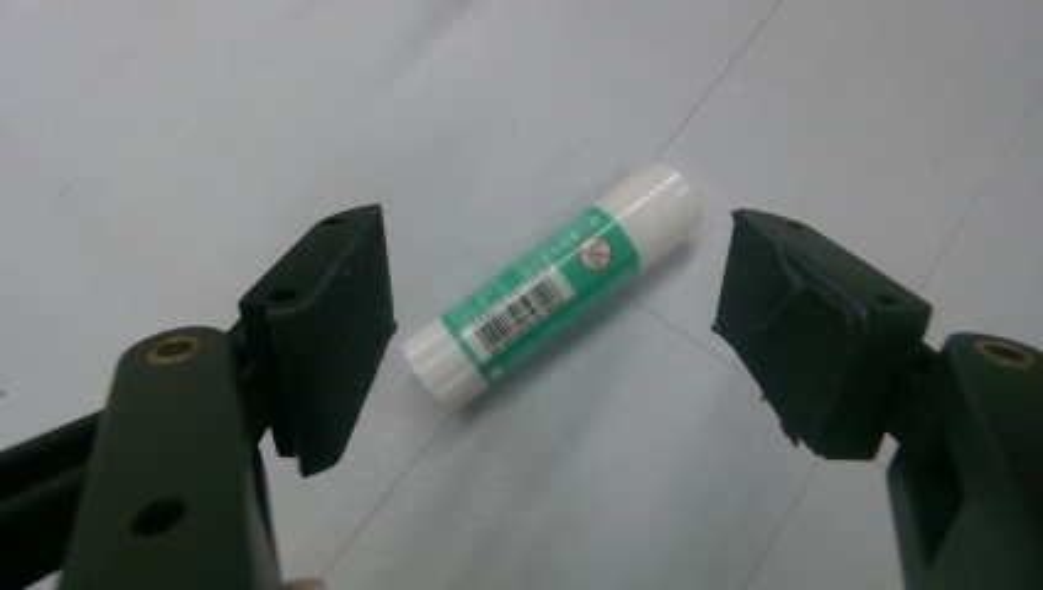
* **object length the green label:** 55 millimetres
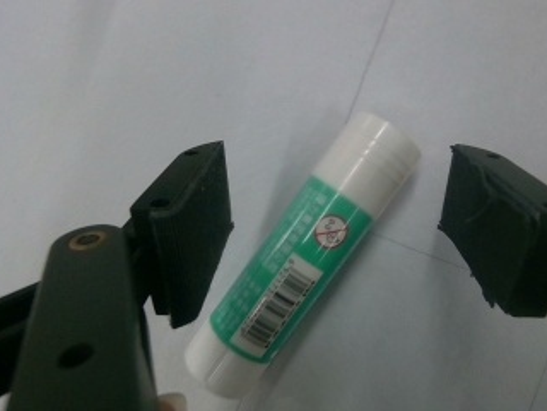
* **object length the glue stick:** 95 millimetres
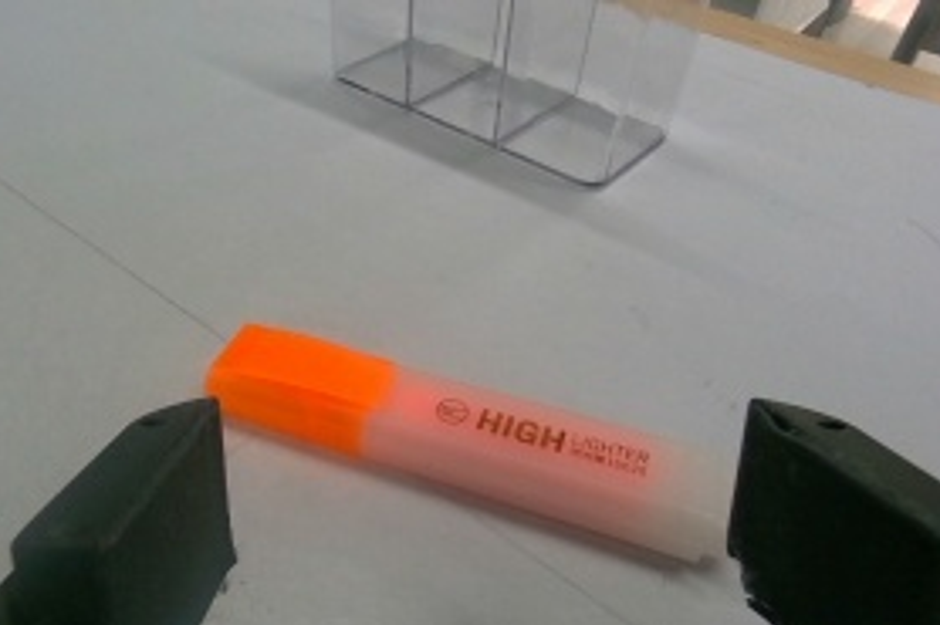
* **object length the orange highlighter:** 107 millimetres
